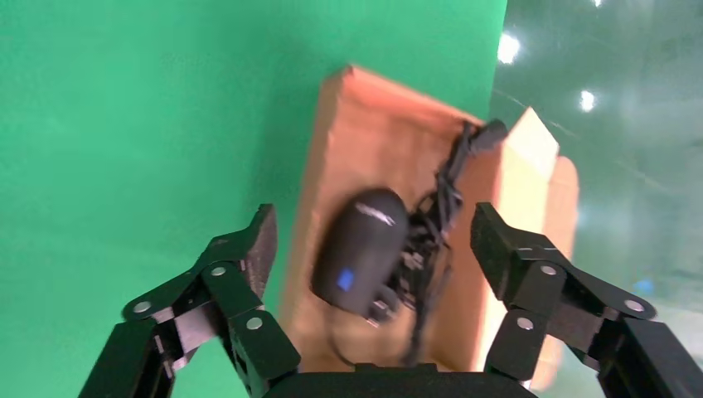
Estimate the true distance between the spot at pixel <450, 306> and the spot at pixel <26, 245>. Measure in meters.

Around 0.336 meters.

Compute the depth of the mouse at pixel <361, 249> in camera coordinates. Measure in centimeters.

Around 29.1 centimeters.

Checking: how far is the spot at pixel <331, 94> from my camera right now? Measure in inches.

Around 11.3 inches.

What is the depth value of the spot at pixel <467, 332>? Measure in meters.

Around 0.343 meters.

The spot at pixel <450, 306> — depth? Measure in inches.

Around 14.2 inches.

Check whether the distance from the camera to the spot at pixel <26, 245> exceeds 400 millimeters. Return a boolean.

False

